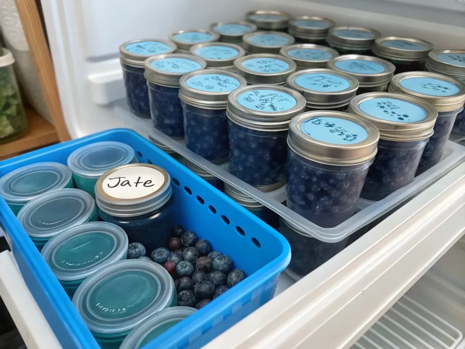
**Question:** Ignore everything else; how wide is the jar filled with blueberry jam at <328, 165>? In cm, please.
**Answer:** 6.2

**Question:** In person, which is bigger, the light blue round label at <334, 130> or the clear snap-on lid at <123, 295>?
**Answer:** clear snap-on lid

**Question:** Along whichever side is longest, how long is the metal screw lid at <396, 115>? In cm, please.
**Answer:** 7.2

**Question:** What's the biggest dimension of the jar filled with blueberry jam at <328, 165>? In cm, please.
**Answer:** 8.8

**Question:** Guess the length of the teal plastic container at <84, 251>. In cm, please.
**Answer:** 6.8

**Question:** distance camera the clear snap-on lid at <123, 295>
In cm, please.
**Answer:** 43.2

